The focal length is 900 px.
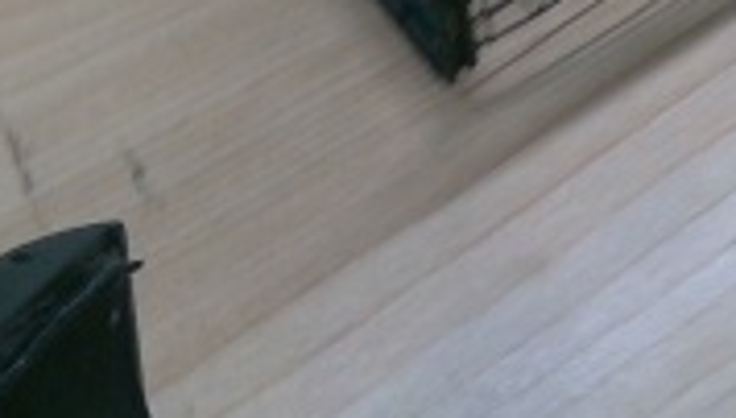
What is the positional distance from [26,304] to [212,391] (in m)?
0.089

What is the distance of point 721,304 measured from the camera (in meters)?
0.150

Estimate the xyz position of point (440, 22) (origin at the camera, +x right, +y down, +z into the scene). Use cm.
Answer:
(1.3, -3.2, 15.5)

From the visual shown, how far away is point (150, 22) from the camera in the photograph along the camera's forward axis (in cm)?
19.8

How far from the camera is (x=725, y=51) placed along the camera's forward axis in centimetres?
16.9

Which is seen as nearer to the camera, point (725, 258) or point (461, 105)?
point (725, 258)

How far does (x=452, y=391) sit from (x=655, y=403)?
34mm

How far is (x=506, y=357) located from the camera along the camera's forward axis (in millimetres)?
154

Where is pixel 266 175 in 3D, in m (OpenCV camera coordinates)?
(-0.019, -0.006, 0.178)

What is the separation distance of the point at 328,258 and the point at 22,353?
96mm

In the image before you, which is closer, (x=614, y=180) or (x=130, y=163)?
(x=614, y=180)

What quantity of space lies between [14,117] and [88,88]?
0.017m

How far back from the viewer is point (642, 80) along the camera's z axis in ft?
0.557

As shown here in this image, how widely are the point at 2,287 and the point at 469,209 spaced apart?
0.101 m

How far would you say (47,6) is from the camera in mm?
206

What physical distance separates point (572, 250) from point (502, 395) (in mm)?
29

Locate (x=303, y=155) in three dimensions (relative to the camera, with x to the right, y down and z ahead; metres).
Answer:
(-0.012, -0.011, 0.178)

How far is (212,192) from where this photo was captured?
0.585 ft

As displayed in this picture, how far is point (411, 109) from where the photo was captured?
177mm

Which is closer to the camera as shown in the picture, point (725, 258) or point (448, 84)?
point (725, 258)

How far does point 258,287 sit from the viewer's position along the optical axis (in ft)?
0.552
